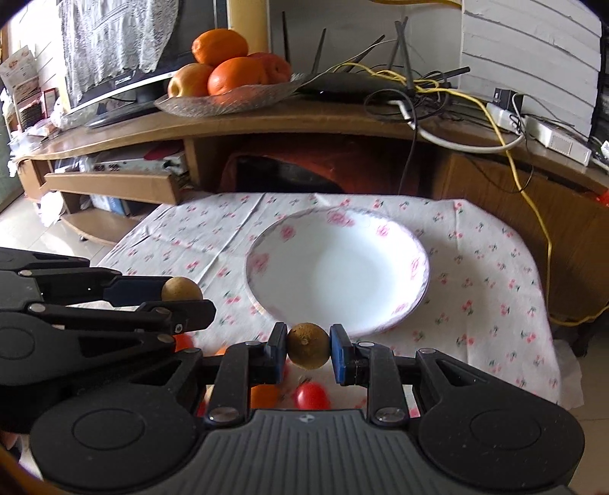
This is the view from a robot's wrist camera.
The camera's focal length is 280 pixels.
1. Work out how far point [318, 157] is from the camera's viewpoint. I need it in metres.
0.435 metres
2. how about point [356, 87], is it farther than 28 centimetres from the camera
Yep
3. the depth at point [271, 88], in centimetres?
31.7 centimetres
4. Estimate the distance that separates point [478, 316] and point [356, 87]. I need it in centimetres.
38.8 centimetres
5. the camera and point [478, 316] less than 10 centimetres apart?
Nope
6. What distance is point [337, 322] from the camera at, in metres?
0.255 metres
